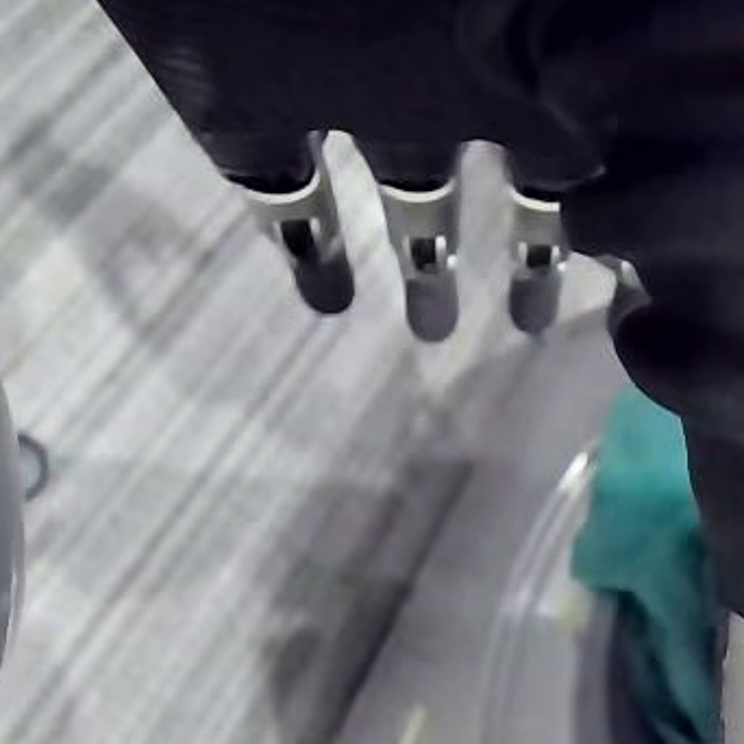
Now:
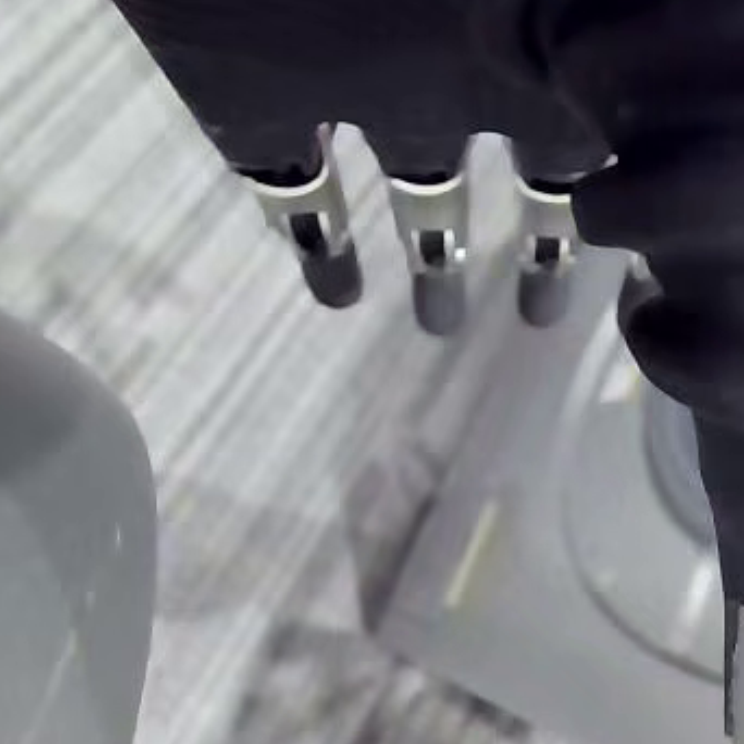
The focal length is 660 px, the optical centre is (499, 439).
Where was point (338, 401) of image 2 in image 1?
[267, 563]
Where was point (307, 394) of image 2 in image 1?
[233, 559]
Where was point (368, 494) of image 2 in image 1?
[296, 667]
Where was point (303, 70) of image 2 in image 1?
on the gripper
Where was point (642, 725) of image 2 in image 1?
out of view
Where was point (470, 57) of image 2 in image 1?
on the gripper
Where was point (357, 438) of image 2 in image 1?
[288, 602]
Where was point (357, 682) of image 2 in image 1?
out of view
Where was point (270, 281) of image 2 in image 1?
[195, 439]
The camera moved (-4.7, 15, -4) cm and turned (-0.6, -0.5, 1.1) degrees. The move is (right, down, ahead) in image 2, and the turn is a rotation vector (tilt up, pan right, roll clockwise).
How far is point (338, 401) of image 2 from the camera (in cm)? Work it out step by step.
Match in image 1: (267, 563)
Lens distortion: small
With the camera's turn undone = (267, 563) rotated by (0.6, 0.5, -1.1) degrees = (276, 560)
Parallax in y = 560 - 401 = 159 px
Pixels from centre = 560 - 439 = 121 px
Depth = (focal length × move down - pixels from centre × move ahead) / parallax = (660 × 15 - 121 × (-4)) / 159 = (9900 - (-484)) / 159 = 10384 / 159 = 65.3 cm
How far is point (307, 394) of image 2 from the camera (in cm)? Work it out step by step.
Match in image 1: (233, 559)
Lens distortion: small
With the camera's turn undone = (233, 559) rotated by (0.6, 0.5, -1.1) degrees = (242, 556)
Parallax in y = 556 - 394 = 162 px
Pixels from centre = 556 - 439 = 117 px
Depth = (focal length × move down - pixels from centre × move ahead) / parallax = (660 × 15 - 117 × (-4)) / 162 = (9900 - (-468)) / 162 = 10368 / 162 = 64.0 cm
